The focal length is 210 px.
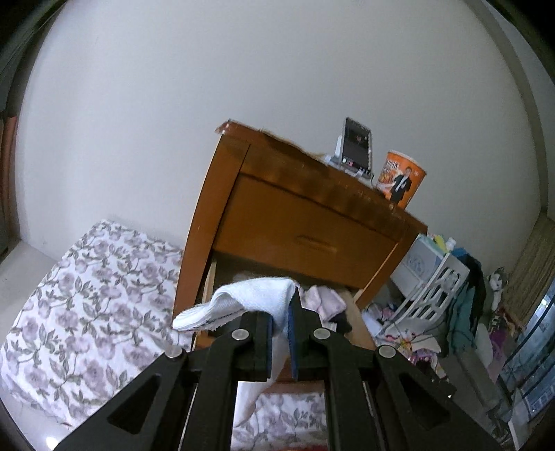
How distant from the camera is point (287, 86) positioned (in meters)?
0.564

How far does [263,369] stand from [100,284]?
61.9 centimetres

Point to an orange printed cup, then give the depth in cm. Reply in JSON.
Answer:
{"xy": [401, 180], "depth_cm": 40.1}

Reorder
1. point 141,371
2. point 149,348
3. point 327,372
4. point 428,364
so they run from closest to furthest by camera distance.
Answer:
point 327,372, point 141,371, point 149,348, point 428,364

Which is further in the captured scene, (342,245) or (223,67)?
(223,67)

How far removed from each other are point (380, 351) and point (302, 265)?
1.199 ft

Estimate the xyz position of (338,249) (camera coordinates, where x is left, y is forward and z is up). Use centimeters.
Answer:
(-12.9, 42.8, -2.4)

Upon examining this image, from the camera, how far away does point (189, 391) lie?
6.3 centimetres

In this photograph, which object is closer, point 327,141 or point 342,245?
point 342,245

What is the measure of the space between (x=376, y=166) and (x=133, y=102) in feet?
3.071

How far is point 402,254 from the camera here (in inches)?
18.05

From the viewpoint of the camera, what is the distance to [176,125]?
22.56 inches

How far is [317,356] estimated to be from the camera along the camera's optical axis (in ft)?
0.243

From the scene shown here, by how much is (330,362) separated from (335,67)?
31.92 inches

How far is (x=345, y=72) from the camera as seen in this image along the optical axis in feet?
1.798

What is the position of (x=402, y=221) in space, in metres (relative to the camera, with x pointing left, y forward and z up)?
(-0.276, 0.408, 0.036)

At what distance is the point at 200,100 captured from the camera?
21.59 inches

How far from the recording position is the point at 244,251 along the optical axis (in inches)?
15.60

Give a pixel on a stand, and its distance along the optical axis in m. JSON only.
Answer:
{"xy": [339, 147], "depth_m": 0.390}

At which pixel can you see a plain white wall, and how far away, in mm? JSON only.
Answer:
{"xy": [243, 87], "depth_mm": 549}
